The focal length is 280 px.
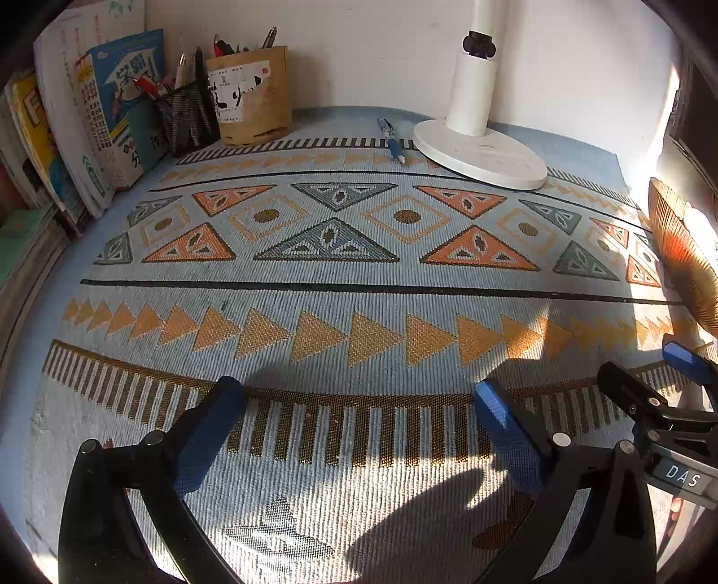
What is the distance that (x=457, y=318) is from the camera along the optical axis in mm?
135

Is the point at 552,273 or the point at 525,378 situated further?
the point at 552,273

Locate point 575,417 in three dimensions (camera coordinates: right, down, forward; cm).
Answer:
(11.2, 6.0, 9.9)

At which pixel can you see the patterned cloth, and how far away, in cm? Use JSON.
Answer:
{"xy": [359, 297], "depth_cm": 14.3}

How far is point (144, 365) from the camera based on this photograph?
115mm

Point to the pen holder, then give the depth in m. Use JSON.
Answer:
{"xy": [251, 97], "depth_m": 0.222}

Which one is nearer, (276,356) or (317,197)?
(276,356)

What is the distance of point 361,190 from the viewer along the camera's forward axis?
204mm

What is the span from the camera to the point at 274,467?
0.093 meters

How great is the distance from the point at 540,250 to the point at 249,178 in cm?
25.1

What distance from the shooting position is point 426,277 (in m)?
0.151

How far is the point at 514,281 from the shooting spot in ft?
0.493

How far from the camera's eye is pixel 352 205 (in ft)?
0.628

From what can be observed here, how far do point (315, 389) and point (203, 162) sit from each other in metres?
0.291

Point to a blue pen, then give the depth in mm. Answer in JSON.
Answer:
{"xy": [391, 140], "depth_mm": 250}

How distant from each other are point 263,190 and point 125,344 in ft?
0.518

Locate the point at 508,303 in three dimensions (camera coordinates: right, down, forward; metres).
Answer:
(0.087, 0.002, 0.141)

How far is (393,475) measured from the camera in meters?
0.092

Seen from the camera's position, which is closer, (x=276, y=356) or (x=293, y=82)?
(x=276, y=356)

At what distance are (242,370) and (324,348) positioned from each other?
40 millimetres
